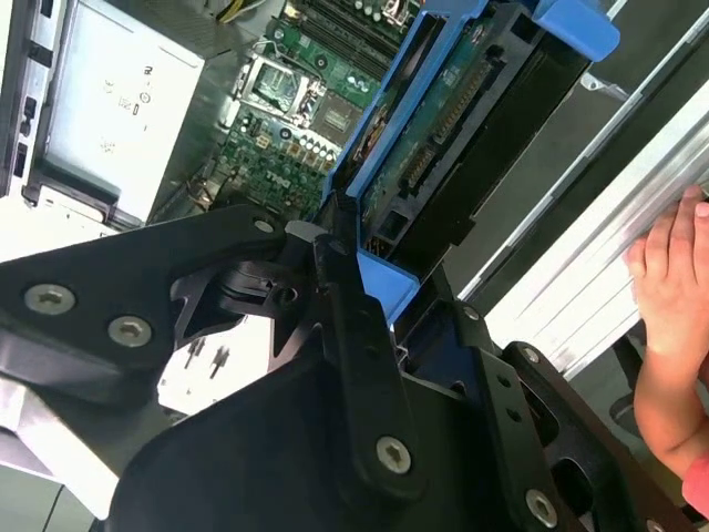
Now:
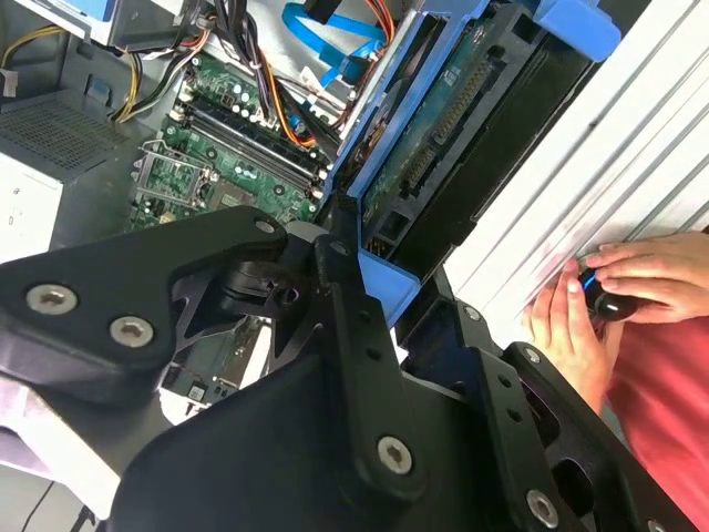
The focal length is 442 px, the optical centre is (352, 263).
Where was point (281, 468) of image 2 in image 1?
on the gripper
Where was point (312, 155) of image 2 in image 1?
hidden
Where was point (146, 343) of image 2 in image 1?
on the gripper
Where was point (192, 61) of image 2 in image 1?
out of view
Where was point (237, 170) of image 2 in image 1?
[349, 80]
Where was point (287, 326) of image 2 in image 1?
on the gripper
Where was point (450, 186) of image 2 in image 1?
moved
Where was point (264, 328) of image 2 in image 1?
hidden
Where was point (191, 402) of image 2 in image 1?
hidden
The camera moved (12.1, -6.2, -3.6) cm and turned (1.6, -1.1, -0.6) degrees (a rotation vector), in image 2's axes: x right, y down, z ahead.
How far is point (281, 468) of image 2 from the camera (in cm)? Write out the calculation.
Match in image 1: it moves with the camera, so can't triangulate
Depth ≈ 6.2 cm
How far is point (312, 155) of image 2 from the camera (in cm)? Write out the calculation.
Match in image 1: hidden, so can't triangulate
Depth ≈ 42.2 cm
